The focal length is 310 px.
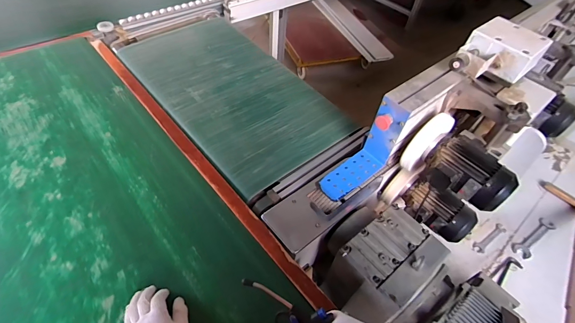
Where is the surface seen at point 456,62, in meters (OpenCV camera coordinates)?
(0.432, -0.254, 0.795)

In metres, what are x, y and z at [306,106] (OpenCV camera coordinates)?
(0.069, -0.193, 1.104)

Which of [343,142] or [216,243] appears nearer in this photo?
[216,243]

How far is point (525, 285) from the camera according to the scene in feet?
3.537

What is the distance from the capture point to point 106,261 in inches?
27.50

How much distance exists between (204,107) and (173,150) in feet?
0.651

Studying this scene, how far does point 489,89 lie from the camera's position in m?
0.862

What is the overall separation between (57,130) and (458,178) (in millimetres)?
1124

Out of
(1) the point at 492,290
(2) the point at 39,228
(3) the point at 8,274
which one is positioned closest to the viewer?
(3) the point at 8,274

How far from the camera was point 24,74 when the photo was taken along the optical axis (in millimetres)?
1095

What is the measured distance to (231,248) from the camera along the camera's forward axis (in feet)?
2.448

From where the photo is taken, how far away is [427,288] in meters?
0.744

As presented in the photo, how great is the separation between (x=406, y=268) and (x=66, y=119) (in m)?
1.062

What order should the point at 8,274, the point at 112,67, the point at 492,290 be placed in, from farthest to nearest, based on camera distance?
the point at 112,67, the point at 492,290, the point at 8,274

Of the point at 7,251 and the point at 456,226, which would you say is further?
the point at 456,226

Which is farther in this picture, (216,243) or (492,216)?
(492,216)

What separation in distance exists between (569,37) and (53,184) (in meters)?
1.834

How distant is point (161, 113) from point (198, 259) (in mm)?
519

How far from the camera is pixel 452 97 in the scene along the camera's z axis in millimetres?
845

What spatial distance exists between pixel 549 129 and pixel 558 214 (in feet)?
1.703

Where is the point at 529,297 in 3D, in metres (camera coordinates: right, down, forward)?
(0.820, 0.461, 1.055)

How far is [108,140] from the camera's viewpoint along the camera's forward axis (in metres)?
0.920

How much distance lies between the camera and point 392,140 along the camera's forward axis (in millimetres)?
814
